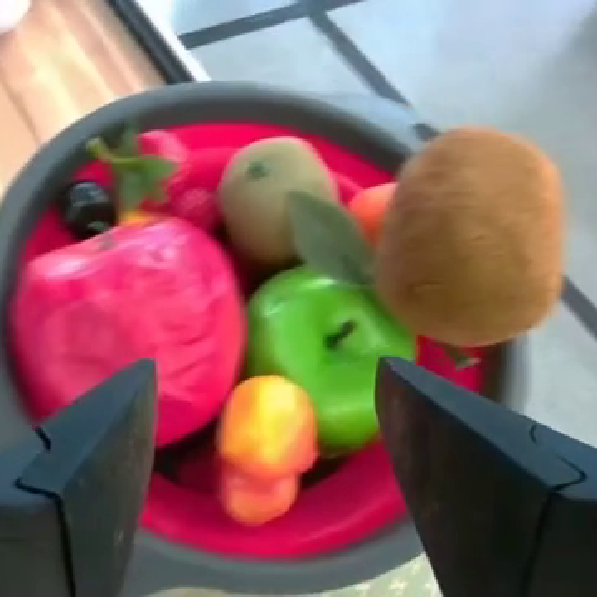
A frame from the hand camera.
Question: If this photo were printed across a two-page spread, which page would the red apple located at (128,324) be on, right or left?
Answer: left

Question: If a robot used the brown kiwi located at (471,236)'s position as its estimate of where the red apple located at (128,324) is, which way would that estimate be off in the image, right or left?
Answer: right

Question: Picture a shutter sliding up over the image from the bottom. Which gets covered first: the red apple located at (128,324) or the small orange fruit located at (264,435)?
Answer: the small orange fruit

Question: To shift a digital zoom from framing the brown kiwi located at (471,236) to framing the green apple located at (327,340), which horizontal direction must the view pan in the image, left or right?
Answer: left

